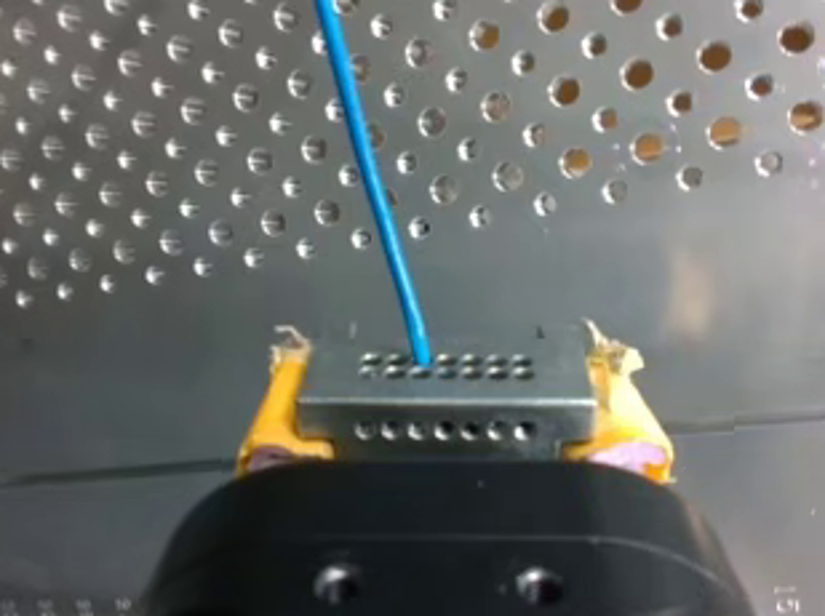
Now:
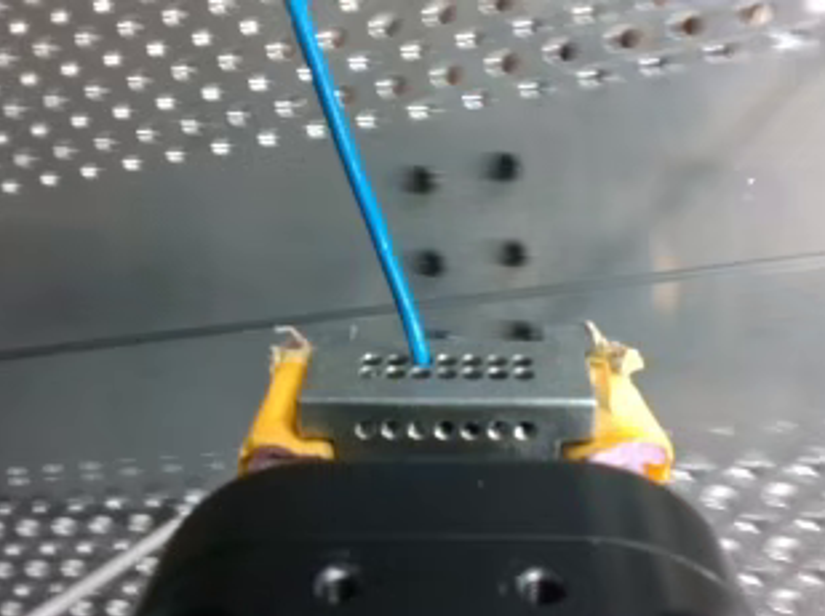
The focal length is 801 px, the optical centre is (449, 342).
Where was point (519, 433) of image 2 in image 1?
moved
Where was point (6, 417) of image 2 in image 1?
hidden
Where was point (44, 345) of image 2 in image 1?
hidden
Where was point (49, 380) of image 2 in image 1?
hidden
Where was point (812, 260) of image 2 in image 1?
out of view
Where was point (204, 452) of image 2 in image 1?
hidden
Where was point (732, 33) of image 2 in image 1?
out of view
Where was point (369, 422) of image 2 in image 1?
moved
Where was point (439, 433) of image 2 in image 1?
moved
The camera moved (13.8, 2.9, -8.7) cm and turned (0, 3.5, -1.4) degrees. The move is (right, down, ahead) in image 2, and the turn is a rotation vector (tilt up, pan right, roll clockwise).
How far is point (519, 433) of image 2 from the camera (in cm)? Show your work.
In image 1: it moved, so can't triangulate
Estimated depth ≈ 11.3 cm
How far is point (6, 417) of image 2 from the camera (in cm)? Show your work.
In image 1: hidden, so can't triangulate
Estimated depth ≈ 36.3 cm
